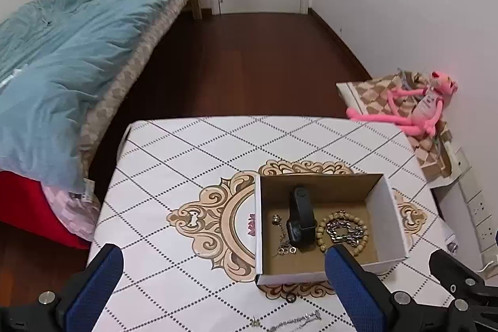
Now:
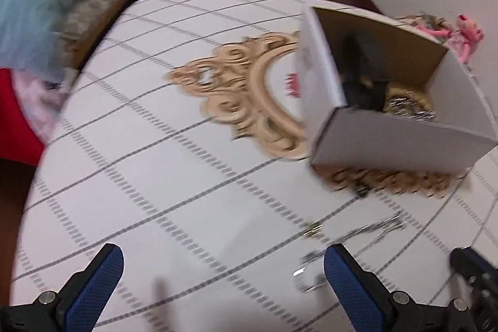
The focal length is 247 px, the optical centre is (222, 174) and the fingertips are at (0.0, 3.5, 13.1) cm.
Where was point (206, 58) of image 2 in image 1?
[193, 202]
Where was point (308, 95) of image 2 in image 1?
[256, 242]
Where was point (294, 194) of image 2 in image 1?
[246, 303]
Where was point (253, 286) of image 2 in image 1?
out of view
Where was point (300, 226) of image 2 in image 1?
[249, 320]
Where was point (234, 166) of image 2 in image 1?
[211, 287]
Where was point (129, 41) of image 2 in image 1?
[136, 177]
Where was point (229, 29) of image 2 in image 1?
[210, 170]
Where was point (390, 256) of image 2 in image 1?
out of view
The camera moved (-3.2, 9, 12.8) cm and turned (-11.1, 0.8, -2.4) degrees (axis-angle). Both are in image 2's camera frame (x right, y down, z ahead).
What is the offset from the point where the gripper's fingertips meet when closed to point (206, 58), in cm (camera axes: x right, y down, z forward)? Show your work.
In image 1: (193, 202)
Lens distortion: too large to triangulate
Depth ≈ 23.7 cm
Right of the camera ≈ -1.7 cm
Down from the camera ≈ -12.1 cm
Offset = (right, down, depth) - fingertips = (-1.7, -12.1, 23.7) - (0.0, 3.5, 13.1) = (-1.7, -15.6, 10.6) cm
Would closing now pinch that exact spot? no
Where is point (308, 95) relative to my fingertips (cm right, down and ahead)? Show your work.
In image 1: (256, 242)
Lens distortion: too large to triangulate
Depth ≈ 18.0 cm
Right of the camera ≈ 6.8 cm
Down from the camera ≈ -6.2 cm
Offset = (right, down, depth) - fingertips = (6.8, -6.2, 18.0) - (0.0, 3.5, 13.1) = (6.8, -9.7, 4.9) cm
Would closing now pinch that exact spot? no
